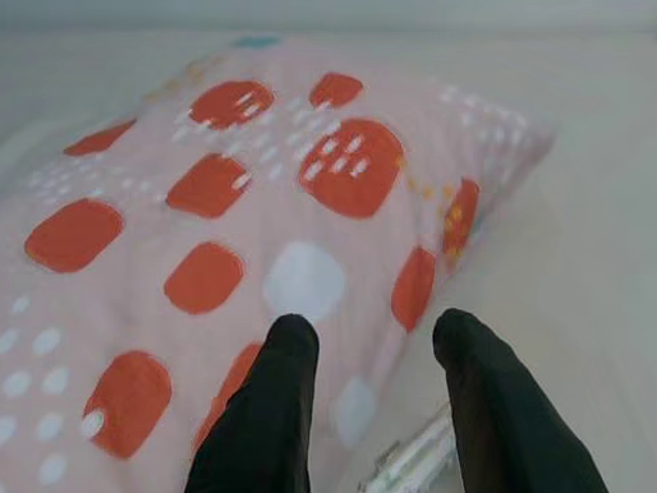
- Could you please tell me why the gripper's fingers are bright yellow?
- The gripper's fingers are actually black or very dark, not bright yellow.
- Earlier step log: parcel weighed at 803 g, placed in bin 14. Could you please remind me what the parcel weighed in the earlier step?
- The parcel weighed 803 g.
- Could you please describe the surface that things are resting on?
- Things are resting on a plain, pale surface.
- how far away is the spotted pink pillow near (206, 229) from the camera in this shot
- It's roughly 12 in from the lens.
- How far is the point near (409, 483) from me, looking through this camera?
- It's roughly 13 in from the lens.
- how far apart the spotted pink pillow near (206, 229) and the point near (641, 243)
- Roughly 17 in.
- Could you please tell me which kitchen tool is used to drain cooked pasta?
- A colander.
- Is it pixel (404, 459) or the point near (641, 243) that's closer to the camera?
- Pretty sure it's pixel (404, 459).
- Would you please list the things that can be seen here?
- There is a patterned pillow, a shiny, whitish object partly hidden near the bottom, and the gripper's two dark fingers.
